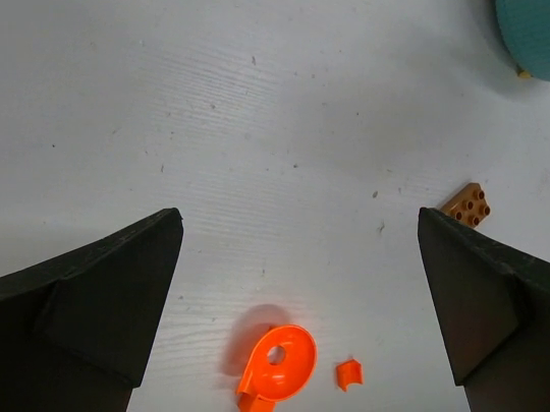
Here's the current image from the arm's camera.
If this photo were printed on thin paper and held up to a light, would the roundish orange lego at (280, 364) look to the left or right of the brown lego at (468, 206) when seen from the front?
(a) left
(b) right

a

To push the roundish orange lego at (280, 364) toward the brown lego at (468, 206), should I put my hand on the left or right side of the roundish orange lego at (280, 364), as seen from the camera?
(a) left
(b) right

a

